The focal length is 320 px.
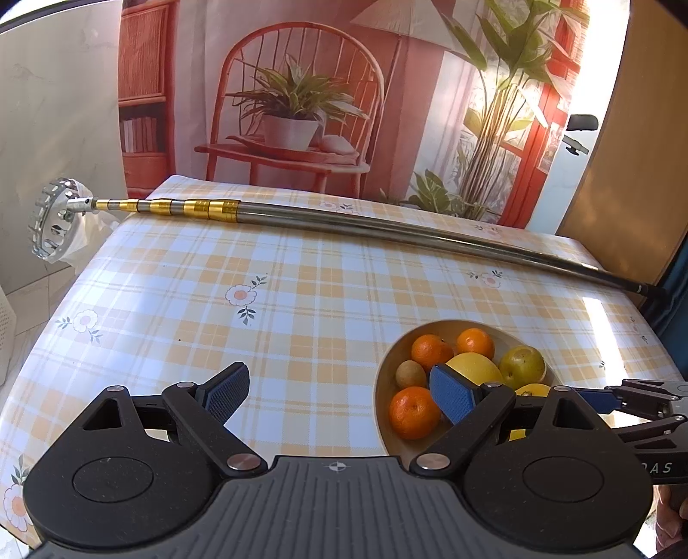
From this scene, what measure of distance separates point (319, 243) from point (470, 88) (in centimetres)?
58.8

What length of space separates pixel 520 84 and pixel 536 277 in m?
0.533

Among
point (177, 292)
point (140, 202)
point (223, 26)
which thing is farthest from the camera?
point (223, 26)

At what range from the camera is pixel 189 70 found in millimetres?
601

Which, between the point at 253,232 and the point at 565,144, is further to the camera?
the point at 565,144

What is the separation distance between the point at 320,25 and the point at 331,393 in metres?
0.742

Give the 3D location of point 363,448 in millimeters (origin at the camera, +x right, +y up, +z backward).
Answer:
(18, -116, -215)

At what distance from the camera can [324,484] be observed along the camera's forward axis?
54mm

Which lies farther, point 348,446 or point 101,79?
point 101,79

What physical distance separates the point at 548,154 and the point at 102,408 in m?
0.983

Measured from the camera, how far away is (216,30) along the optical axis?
53.7 cm

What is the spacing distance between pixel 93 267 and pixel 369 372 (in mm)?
334

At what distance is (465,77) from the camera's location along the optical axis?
60.0cm

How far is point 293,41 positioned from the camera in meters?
0.569

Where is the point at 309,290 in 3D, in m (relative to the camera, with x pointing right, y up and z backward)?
(-0.030, 0.000, -0.334)

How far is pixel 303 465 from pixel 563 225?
868 mm

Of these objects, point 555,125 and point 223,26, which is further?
point 555,125

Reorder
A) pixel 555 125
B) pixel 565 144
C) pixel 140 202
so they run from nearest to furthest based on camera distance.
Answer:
1. pixel 140 202
2. pixel 555 125
3. pixel 565 144

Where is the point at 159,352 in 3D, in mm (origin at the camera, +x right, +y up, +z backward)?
(-154, -53, -243)

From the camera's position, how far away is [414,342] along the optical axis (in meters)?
0.270

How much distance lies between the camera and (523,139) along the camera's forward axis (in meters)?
0.675

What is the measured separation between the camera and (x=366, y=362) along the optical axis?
277 mm

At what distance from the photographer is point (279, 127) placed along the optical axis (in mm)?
719
